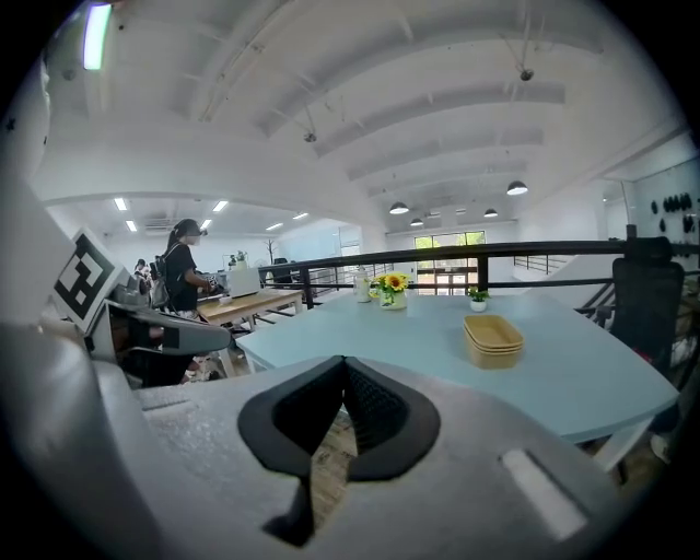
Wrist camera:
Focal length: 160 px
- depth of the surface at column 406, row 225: 6472 mm
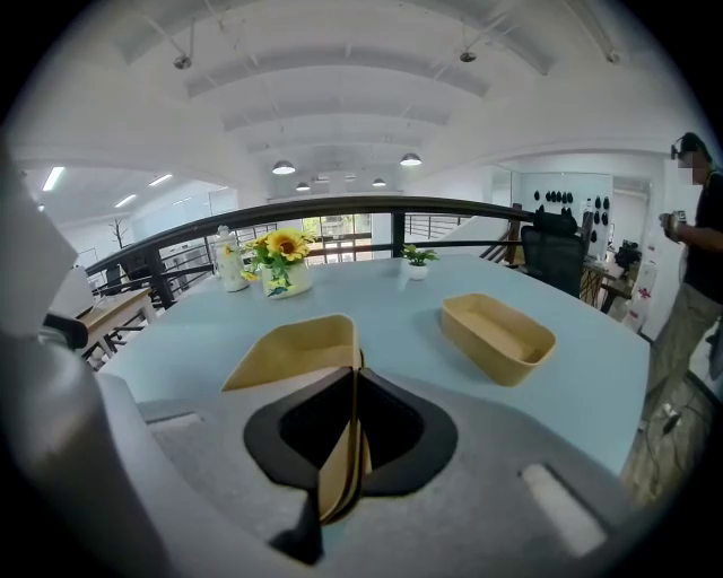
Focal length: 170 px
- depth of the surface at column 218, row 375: 182 mm
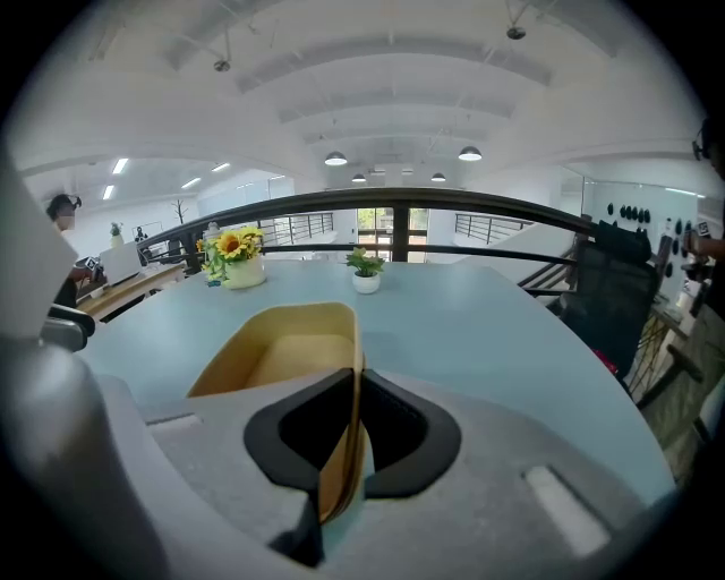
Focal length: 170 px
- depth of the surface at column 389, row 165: 5034 mm
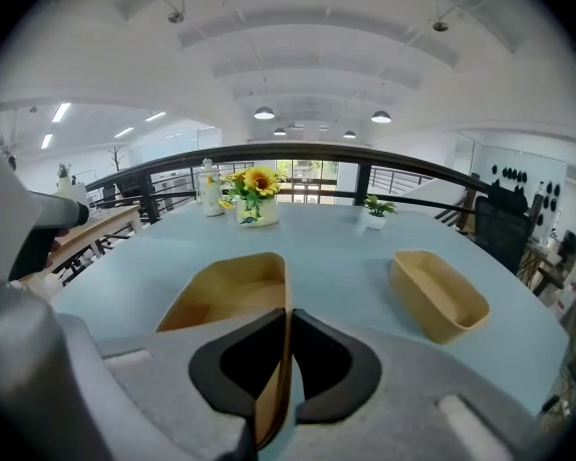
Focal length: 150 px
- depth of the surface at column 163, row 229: 416 mm
